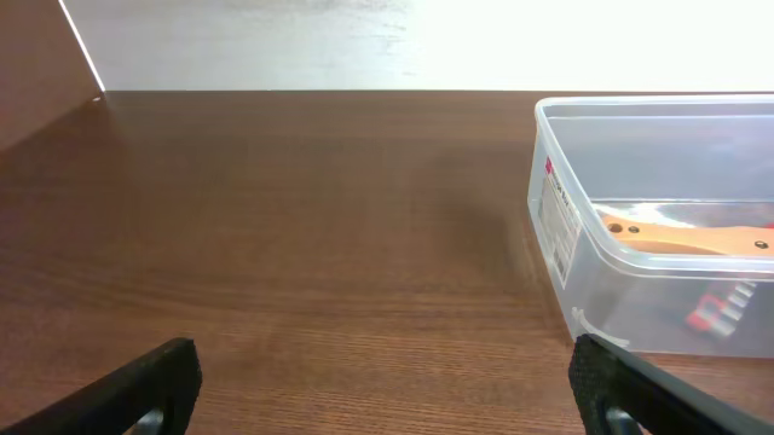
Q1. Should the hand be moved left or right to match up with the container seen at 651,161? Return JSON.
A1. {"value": "right"}

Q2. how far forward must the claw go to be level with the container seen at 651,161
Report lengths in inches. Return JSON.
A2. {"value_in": 10.1}

